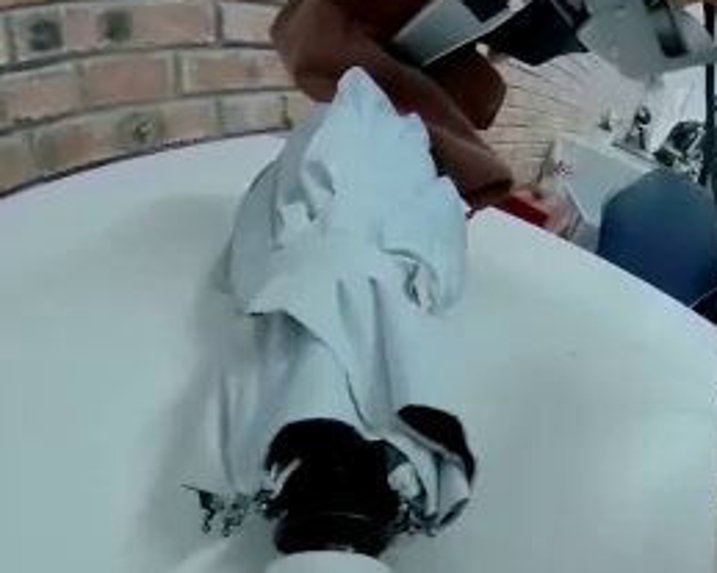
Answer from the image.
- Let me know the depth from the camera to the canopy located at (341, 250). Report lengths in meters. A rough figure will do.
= 0.14
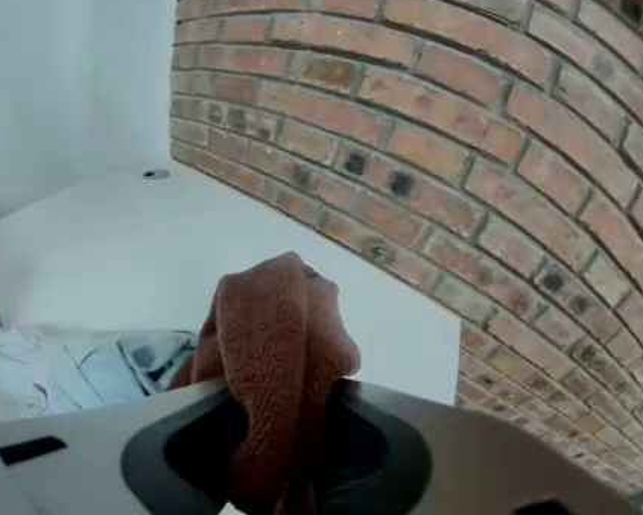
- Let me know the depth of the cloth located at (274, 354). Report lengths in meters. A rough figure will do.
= 0.07
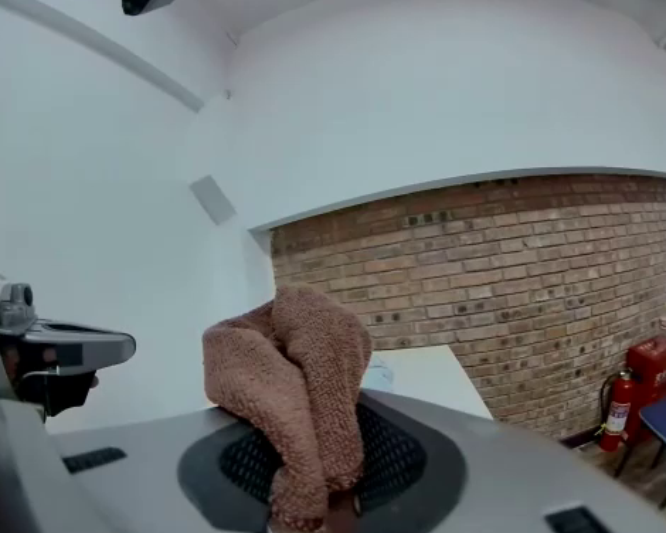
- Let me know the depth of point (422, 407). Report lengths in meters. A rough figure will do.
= 0.08
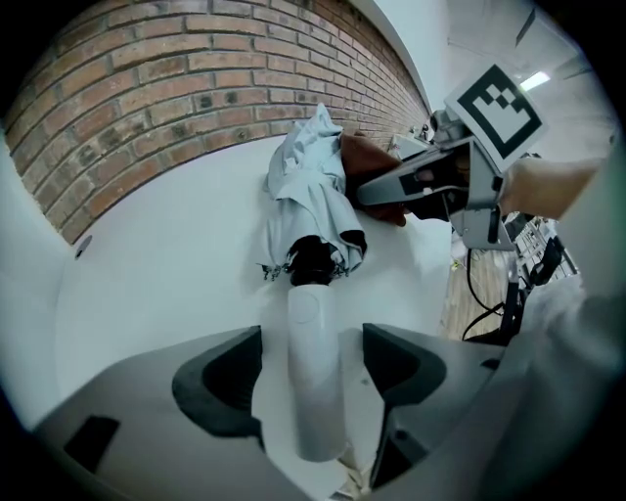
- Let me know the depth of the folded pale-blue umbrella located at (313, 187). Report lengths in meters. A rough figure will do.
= 0.10
